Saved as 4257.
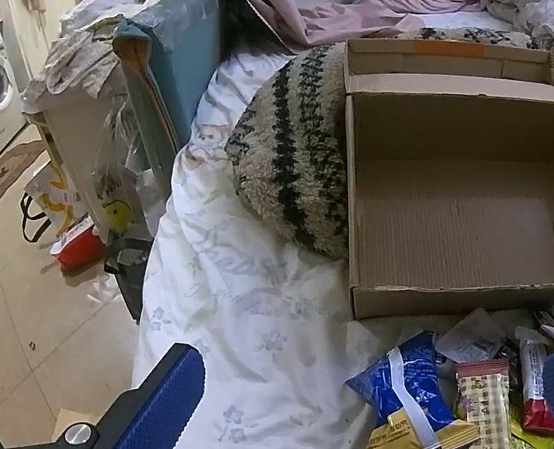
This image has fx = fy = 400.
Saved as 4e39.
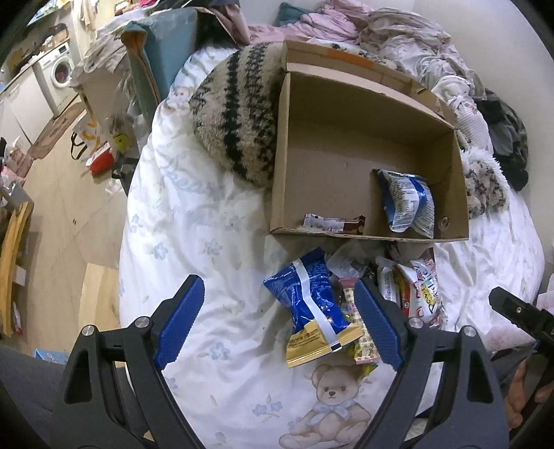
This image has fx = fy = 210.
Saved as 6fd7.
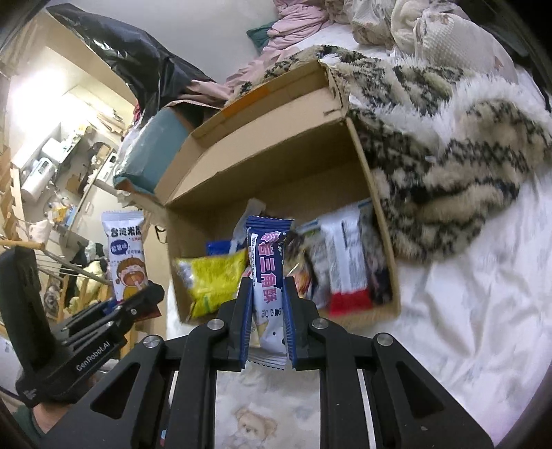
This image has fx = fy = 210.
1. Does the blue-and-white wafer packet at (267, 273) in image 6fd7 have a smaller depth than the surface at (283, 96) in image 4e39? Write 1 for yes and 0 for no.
1
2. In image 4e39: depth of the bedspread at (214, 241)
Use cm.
~25.3 centimeters
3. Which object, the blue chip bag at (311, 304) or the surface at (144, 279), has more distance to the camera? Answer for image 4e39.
the surface at (144, 279)
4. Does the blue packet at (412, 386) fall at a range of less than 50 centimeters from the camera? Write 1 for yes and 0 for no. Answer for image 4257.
1
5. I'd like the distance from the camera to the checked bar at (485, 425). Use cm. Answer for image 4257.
~20.4 centimeters
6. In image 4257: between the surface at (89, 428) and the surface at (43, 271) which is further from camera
the surface at (43, 271)
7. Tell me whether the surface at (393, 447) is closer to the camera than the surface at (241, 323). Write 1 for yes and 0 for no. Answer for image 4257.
1
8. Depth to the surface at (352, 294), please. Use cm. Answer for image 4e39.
~20.5 centimeters
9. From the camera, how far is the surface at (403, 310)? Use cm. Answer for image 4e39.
~20.6 centimeters
